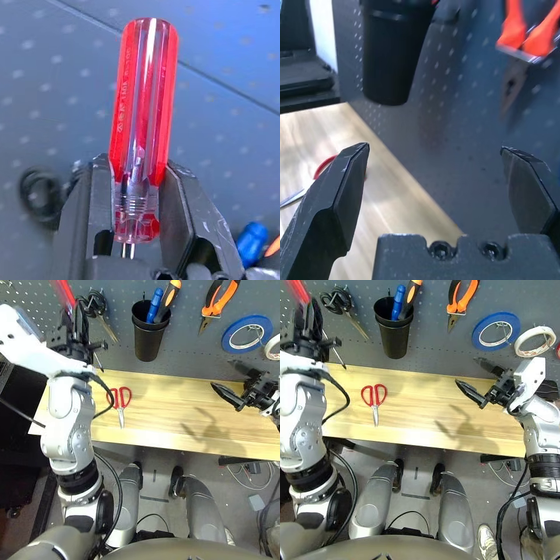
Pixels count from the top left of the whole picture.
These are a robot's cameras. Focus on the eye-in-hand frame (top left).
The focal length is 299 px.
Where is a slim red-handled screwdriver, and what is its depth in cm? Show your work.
Position in the image: (143, 104)
Opposite edges: (129, 243), (152, 18)
Size in pixels = √((152 - 129)² + (243 - 18)²) = 226 px
Physical size ≈ 9.1 cm
Depth = focal length · physical size / size in pixels = 299 · 9.1 / 226 = 12.0 cm
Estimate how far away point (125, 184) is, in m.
0.116
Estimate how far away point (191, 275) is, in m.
0.063
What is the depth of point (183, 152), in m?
0.253
